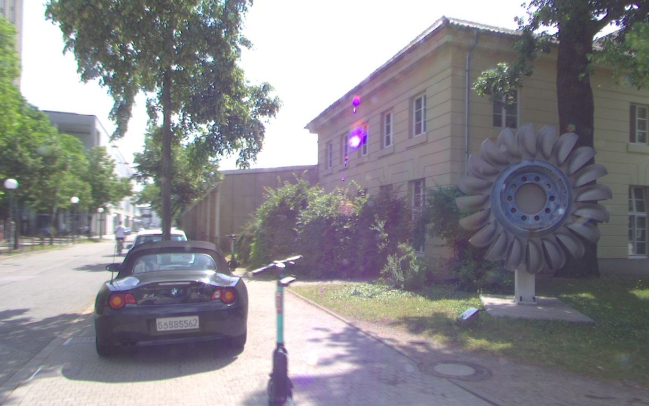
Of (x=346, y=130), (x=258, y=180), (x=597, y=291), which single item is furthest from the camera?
(x=258, y=180)

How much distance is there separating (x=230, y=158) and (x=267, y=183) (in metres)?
17.6

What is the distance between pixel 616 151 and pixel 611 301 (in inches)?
412

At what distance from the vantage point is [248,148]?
10888mm

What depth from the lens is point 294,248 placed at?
47.8 feet

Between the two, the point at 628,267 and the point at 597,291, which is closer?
the point at 597,291

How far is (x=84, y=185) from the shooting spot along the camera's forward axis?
46.5 m

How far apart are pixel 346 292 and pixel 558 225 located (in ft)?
15.9

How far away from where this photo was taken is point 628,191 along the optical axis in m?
17.8

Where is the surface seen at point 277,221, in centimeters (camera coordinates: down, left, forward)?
(59, 153, 1526)

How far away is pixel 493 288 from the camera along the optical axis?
10.8 metres

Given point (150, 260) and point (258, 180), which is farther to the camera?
point (258, 180)

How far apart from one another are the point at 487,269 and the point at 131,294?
27.6ft

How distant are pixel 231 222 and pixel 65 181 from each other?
1824 centimetres

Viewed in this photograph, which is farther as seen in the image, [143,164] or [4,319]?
[143,164]

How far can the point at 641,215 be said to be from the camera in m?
18.3

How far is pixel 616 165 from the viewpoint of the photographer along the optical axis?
17.7m

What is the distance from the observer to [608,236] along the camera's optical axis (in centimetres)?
1736

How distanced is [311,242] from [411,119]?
710 centimetres

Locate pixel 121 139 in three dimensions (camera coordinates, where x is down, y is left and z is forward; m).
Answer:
(-1.47, 4.91, 11.29)

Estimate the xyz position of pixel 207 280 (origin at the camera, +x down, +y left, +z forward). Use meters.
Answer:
(0.89, 1.38, 5.45)

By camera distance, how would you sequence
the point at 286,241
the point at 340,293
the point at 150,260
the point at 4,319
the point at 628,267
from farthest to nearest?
the point at 628,267 → the point at 286,241 → the point at 340,293 → the point at 4,319 → the point at 150,260

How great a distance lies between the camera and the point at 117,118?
11.3 m
